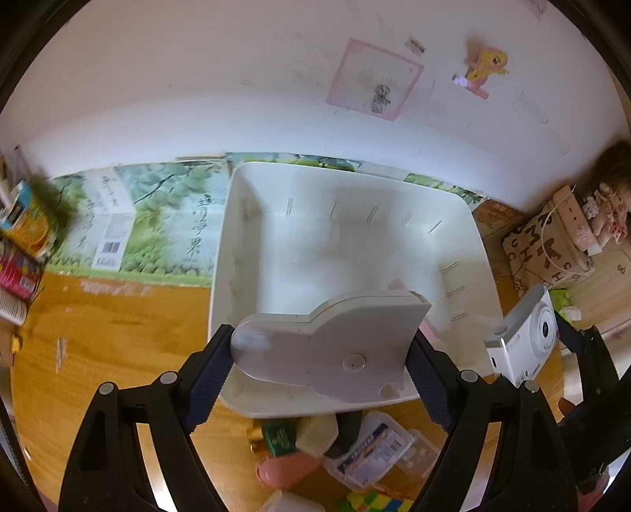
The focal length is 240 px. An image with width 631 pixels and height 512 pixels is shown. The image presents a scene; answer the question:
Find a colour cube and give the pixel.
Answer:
(375,502)

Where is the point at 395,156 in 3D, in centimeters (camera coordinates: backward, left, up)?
(-24.7, -9.0, 12.2)

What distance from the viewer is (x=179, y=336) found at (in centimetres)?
23.2

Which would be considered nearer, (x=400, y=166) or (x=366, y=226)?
(x=400, y=166)

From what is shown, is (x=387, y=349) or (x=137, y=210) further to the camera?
(x=137, y=210)

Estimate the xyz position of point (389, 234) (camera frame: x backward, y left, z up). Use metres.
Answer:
(-0.348, -0.108, 0.043)

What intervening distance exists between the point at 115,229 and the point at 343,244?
0.339 m

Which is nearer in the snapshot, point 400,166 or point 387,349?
point 387,349

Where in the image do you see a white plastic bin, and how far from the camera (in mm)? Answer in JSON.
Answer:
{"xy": [355, 236], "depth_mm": 334}

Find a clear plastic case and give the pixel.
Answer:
(378, 452)

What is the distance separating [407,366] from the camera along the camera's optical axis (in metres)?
0.098

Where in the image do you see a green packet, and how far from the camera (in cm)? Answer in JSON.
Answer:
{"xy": [279, 435], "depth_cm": 17.7}

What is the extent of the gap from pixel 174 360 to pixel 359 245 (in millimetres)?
276

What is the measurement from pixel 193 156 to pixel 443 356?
272mm

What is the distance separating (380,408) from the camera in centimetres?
23.9

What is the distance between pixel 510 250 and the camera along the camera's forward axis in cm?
39.2

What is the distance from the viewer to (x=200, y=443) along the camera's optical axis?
0.184m

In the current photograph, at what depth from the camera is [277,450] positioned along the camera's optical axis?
0.171 meters

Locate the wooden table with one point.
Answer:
(98, 334)

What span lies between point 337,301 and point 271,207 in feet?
0.792

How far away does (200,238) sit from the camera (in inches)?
11.32

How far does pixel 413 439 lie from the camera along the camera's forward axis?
0.653 ft
